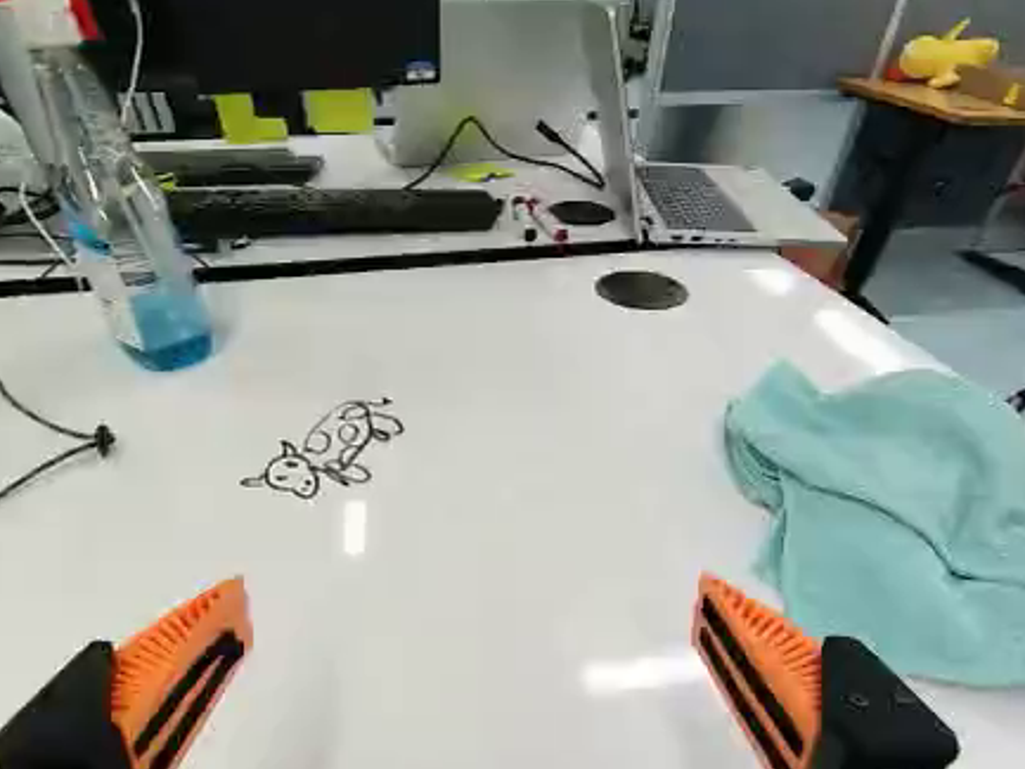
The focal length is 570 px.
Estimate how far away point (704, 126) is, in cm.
223.9
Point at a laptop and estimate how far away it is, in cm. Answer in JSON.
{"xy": [687, 204], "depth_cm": 71.4}
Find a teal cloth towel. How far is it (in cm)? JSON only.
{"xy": [933, 540], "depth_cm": 27.4}
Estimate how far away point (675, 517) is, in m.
0.335
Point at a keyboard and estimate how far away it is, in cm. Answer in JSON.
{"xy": [249, 211], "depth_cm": 64.7}
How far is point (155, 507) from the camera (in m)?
0.341
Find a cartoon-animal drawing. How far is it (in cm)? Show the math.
Location: (330, 453)
Endpoints: (280, 490), (394, 417)
Apparent span = √((394 − 280)² + (490 − 417)²) = 135 px
Real span ≈ 9.7 cm
Depth = focal length × real span / apparent span = 570 × 9.7 / 135 = 41.0 cm
